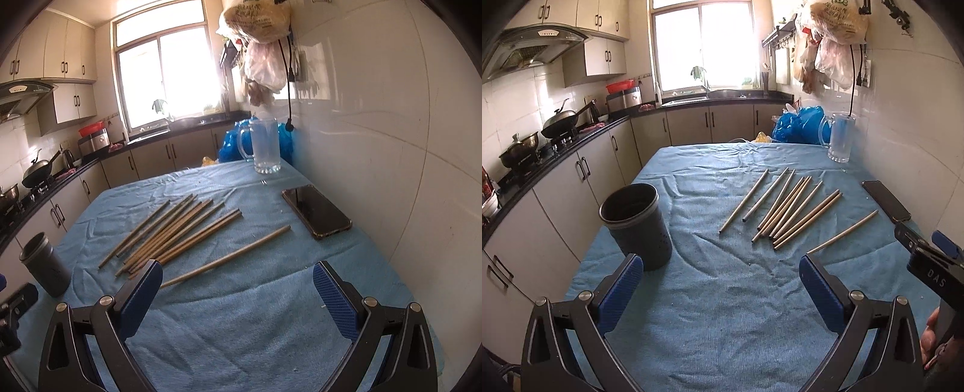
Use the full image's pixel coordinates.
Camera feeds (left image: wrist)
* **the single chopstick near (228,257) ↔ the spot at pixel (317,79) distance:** 54.4 cm
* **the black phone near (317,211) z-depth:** 32.0 cm
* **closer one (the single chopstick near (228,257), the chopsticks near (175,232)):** The single chopstick
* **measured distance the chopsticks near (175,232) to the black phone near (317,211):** 26.5 cm
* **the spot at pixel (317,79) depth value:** 42.0 cm
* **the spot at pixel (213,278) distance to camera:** 23.5 cm
